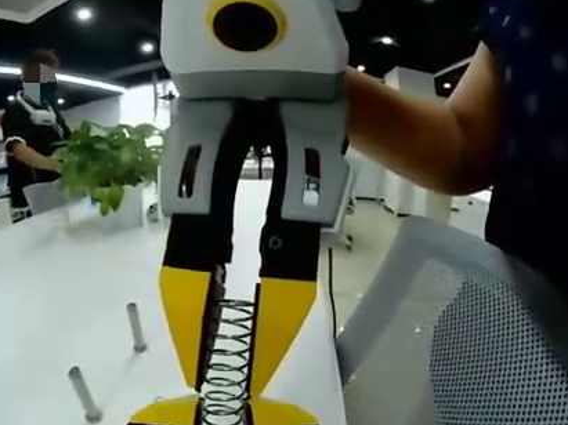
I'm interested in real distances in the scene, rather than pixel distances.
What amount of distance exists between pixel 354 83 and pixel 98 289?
0.45 meters

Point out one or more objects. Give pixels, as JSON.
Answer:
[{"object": "spring", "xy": [228, 360]}]

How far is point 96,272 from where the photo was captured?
1.485 feet

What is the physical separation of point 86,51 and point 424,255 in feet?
15.82

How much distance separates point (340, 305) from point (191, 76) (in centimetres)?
223.1

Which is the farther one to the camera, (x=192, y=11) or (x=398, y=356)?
(x=398, y=356)

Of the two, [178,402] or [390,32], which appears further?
[390,32]

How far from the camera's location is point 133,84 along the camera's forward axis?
463.5 cm

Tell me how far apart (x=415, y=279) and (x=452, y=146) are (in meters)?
0.14

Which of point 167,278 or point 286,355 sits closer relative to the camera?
point 167,278

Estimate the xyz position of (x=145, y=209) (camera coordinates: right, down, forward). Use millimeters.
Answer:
(-479, -23, 946)

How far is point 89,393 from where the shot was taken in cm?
15.7

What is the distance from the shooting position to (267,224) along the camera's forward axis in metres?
0.11

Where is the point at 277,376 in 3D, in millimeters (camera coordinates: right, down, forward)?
(-2, 156, 250)

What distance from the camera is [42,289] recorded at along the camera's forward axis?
0.37m

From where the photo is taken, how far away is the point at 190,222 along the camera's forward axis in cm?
11.2

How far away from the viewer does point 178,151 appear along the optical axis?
0.12 meters

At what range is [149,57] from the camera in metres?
3.93
